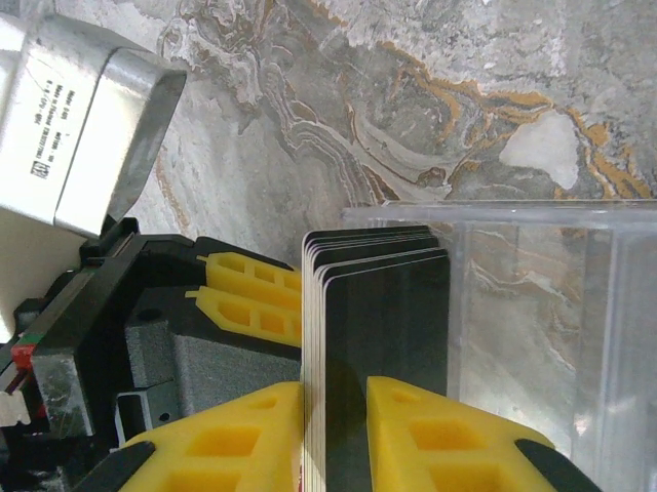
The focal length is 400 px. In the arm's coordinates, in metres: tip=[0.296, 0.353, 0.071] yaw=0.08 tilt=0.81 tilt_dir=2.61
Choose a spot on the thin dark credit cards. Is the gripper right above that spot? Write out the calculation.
Thin dark credit cards: pixel (389, 309)
Where the gripper would land: (334, 398)
Error right in the picture ≈ 0.007 m
Error up in the picture ≈ 0.020 m
Picture right, in the arm's axes = (cos(yaw), sin(yaw)) = (cos(0.08), sin(0.08)) = (0.997, 0.080)
Picture up, in the arm's axes = (-sin(yaw), cos(yaw)) = (-0.080, 0.997)
Move = error right × picture right + error up × picture up = 0.007 × (0.997, 0.080) + 0.020 × (-0.080, 0.997) = (0.005, 0.021) m
Goal = tip + move = (0.296, 0.353) + (0.005, 0.021) = (0.301, 0.374) m
Length of the move = √(0.005² + 0.021²) = 0.022 m
Lined up (within 0.02 m)? 0.022 ≥ 0.02, so no
